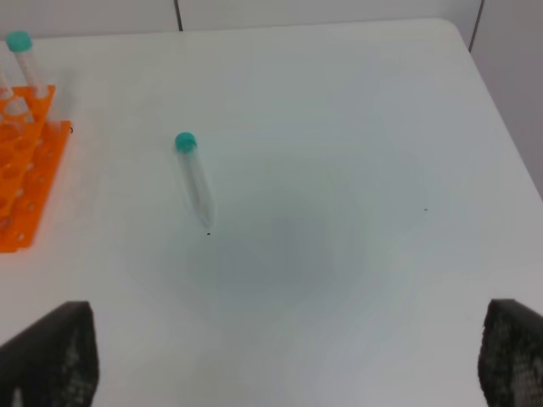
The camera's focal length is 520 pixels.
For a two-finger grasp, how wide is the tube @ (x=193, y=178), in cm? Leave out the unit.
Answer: 2.0
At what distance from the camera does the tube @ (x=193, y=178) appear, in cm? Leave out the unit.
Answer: 51.1
